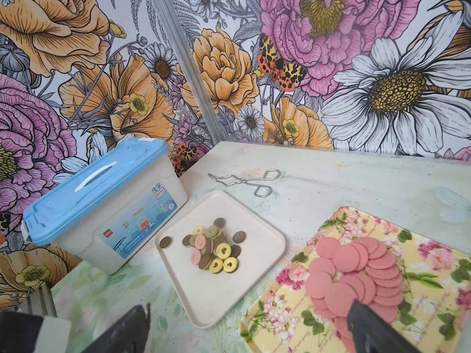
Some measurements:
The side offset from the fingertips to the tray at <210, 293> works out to 76 millimetres left.
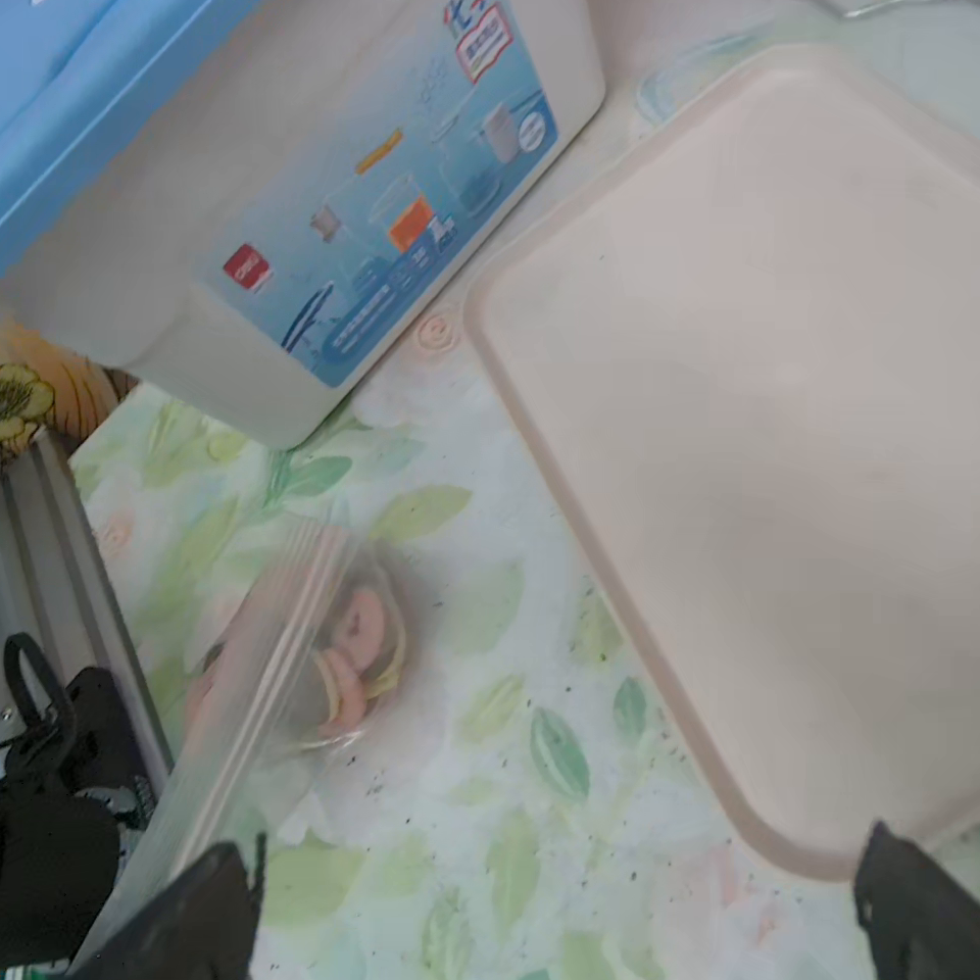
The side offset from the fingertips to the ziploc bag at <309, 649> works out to 96 millimetres left.
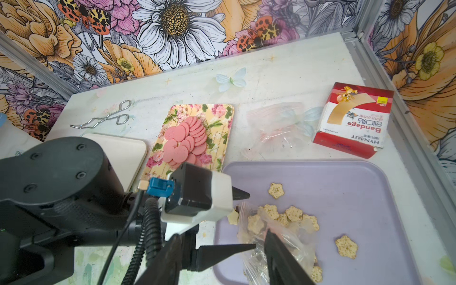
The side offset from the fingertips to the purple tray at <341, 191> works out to 219 millimetres right.
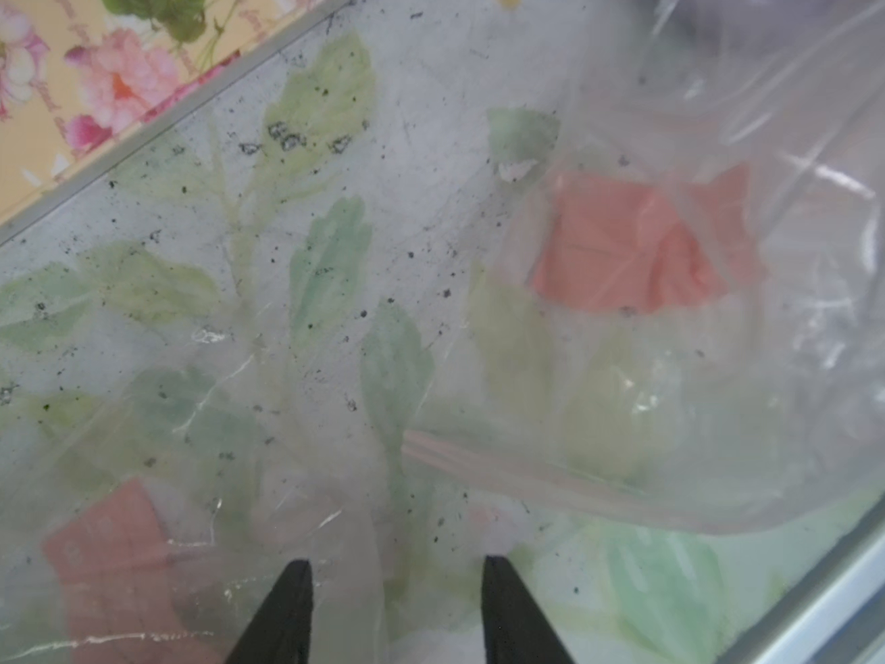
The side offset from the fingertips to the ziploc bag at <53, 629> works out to 105 millimetres left.
